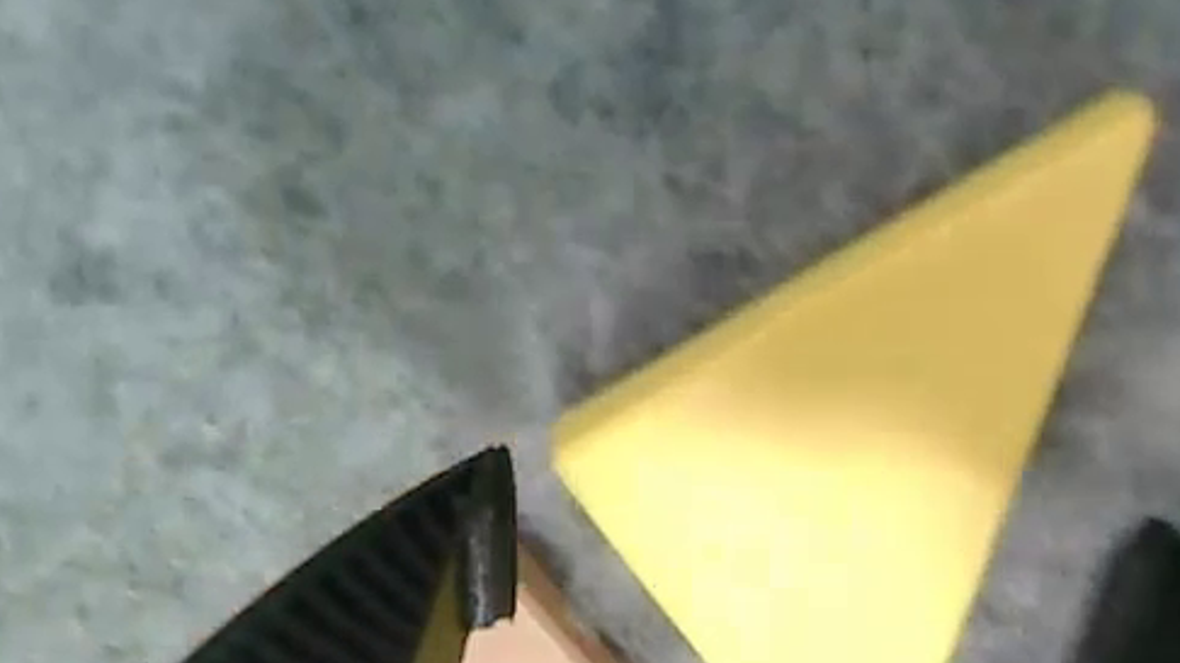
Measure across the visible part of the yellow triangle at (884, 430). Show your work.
Physical size ≈ 3.8 cm
Opposite edges: (675, 349), (1017, 482)
Size in pixels = sqrt((1017 - 675)^2 + (482 - 349)^2) = 367 px
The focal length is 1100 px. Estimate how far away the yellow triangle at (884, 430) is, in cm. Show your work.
Distance from the camera = focal length * physical size / size in pixels = 1100 * 3.8 / 367 = 11.4 cm
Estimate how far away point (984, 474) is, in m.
0.115
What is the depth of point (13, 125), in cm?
12.8
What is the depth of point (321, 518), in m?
0.140
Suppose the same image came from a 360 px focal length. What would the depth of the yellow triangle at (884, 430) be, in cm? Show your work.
Distance from the camera = focal length * physical size / size in pixels = 360 * 3.8 / 367 = 3.7 cm
